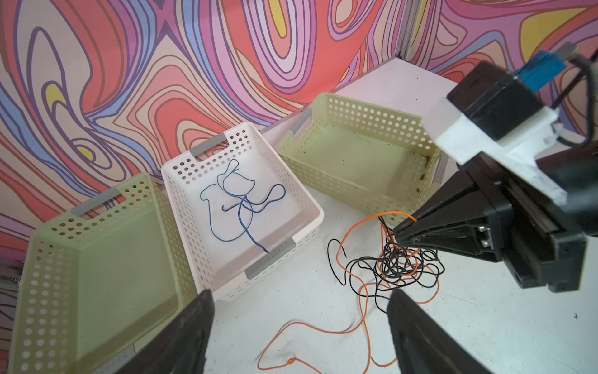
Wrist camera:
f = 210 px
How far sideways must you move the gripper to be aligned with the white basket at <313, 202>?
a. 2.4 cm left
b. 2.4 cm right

b

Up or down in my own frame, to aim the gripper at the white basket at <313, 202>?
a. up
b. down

b

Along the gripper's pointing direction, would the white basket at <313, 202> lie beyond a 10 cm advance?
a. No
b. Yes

b

